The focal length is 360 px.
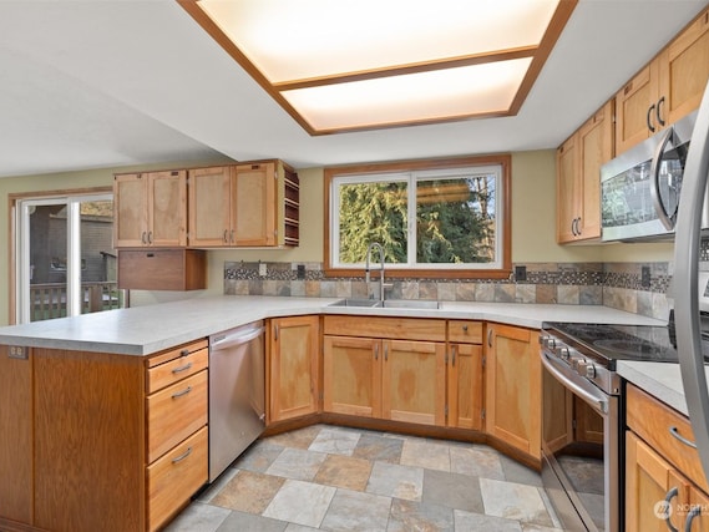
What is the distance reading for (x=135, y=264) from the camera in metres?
3.40

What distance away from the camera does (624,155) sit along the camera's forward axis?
5.60 ft

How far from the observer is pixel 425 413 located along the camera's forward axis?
2.47 m

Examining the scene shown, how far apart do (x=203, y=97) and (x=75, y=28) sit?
645 millimetres

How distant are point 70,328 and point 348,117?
1951 mm

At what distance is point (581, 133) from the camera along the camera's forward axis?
7.67 feet

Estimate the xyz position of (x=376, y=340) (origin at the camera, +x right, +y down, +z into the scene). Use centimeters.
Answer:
(16, 53, 254)

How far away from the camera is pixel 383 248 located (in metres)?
3.17

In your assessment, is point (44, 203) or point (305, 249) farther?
point (44, 203)

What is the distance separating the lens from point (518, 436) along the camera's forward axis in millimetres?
2177

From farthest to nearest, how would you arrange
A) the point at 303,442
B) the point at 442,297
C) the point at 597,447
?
the point at 442,297 > the point at 303,442 > the point at 597,447

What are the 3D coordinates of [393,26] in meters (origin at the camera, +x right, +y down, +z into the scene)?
(0.16, -1.00, 1.50)

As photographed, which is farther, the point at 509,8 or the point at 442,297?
the point at 442,297

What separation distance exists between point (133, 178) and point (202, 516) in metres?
2.88

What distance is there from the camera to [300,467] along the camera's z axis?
84.0 inches

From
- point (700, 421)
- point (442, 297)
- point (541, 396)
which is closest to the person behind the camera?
point (700, 421)

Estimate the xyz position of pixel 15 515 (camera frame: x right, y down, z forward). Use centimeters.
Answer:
(-153, 113, 159)

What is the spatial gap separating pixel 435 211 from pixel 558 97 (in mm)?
1321

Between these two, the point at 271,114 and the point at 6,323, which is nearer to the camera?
the point at 271,114

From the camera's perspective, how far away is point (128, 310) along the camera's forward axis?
243 cm

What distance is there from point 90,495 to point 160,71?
6.29 ft

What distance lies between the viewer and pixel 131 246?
131 inches

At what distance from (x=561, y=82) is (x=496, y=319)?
1.34 m
